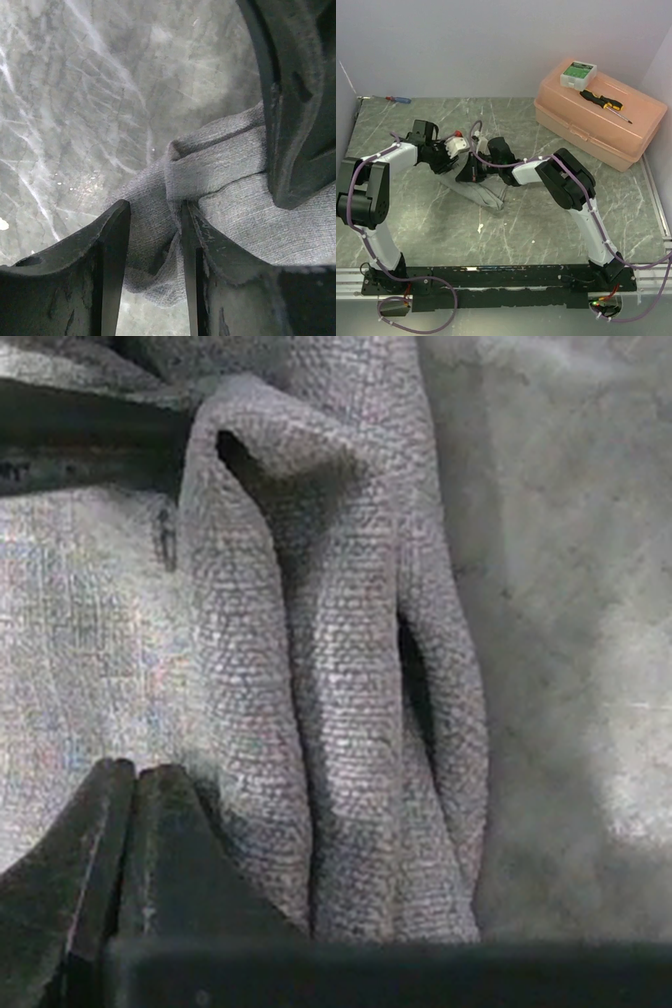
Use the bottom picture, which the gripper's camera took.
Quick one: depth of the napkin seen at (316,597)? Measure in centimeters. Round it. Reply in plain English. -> The napkin seen at (316,597) lies at roughly 12 centimeters from the camera.
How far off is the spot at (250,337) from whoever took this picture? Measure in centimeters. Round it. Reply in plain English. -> Measured from the camera, the spot at (250,337) is 14 centimeters away.
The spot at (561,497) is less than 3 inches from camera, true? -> No.
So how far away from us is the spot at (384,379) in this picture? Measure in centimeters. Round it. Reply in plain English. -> The depth of the spot at (384,379) is 13 centimeters.
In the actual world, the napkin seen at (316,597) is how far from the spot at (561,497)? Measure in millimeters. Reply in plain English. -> Going straight from the napkin seen at (316,597) to the spot at (561,497) covers 29 millimeters.
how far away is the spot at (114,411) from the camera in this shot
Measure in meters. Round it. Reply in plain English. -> The distance from the camera to the spot at (114,411) is 0.13 meters.
